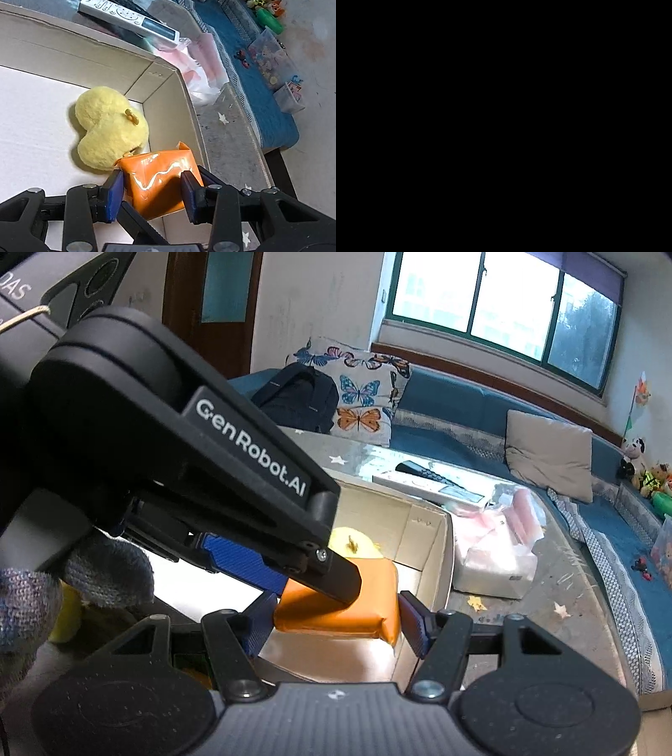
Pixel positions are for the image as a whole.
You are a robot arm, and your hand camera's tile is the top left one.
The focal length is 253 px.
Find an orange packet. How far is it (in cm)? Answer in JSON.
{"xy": [160, 182], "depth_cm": 14.8}
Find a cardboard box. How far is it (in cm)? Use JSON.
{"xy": [33, 40], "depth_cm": 19.9}
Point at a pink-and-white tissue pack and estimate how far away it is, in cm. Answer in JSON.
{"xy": [199, 70], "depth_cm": 32.6}
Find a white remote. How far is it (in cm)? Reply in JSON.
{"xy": [128, 16], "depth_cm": 34.1}
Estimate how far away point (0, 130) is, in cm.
18.5
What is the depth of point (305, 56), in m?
1.64
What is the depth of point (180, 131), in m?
0.25
